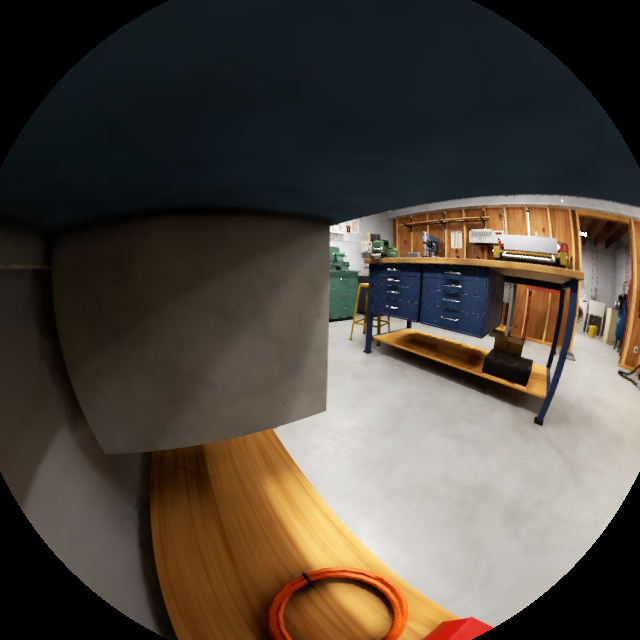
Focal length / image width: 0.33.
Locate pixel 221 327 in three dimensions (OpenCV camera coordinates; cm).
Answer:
(-16.9, 1.3, 34.0)

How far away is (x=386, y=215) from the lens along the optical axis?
4289 mm

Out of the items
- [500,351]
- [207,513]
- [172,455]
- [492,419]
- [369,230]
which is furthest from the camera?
[369,230]

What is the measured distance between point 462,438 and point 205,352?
3.801 feet

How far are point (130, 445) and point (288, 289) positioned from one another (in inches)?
18.68

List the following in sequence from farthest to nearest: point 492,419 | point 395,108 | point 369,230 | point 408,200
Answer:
1. point 369,230
2. point 492,419
3. point 408,200
4. point 395,108

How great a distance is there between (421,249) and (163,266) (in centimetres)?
456.2

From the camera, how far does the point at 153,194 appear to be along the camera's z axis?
179 millimetres

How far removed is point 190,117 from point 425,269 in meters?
1.59

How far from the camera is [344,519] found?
480 millimetres

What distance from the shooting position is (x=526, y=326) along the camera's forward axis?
6.724 ft

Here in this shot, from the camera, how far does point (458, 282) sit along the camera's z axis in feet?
3.88

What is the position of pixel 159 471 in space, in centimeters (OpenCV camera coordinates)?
(-52.6, 49.7, 43.0)

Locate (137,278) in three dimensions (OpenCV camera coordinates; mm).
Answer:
(-290, -66, 247)

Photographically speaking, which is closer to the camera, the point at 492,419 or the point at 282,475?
the point at 282,475

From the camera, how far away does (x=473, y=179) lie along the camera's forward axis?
15.0cm

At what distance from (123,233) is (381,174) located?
38.1 centimetres

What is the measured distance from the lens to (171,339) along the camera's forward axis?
0.29m

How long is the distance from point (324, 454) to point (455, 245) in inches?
158.24

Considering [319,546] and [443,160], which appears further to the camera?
[319,546]

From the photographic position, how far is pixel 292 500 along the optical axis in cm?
43.9

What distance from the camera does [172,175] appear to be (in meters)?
0.15
